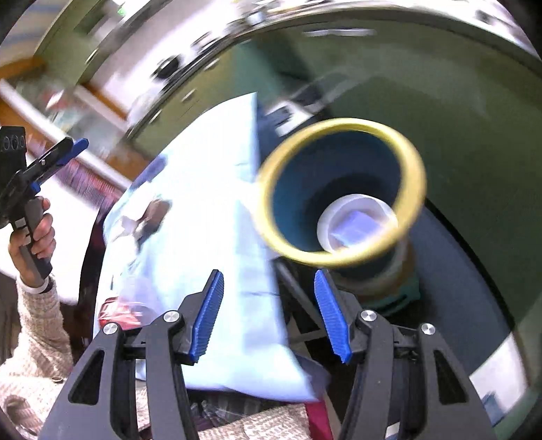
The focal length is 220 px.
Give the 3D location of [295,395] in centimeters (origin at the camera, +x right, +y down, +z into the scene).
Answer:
(2.5, 17.2, 15.7)

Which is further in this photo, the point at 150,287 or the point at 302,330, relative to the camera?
the point at 302,330

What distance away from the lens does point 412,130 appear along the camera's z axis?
0.506 m

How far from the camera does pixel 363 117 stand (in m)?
0.762

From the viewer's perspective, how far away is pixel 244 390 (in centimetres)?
15.5

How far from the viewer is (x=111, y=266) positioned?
459mm

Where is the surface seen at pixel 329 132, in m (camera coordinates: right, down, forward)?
(0.097, -0.144, 0.320)

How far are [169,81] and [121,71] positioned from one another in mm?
638

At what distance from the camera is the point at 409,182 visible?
0.201 m

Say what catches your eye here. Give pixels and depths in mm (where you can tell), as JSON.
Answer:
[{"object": "dark mat", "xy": [453, 272]}, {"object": "red packet", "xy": [119, 314], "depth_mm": 248}, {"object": "pink-purple box", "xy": [359, 227], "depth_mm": 376}]

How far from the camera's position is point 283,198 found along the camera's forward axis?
1.137 ft

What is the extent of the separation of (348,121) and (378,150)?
65mm

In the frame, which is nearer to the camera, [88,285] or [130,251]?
[130,251]

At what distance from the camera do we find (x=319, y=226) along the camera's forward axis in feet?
1.326

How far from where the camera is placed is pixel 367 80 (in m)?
0.517

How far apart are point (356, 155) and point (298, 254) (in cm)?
20.9

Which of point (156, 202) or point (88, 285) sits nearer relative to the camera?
point (156, 202)

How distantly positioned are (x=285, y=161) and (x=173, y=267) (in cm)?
24.1
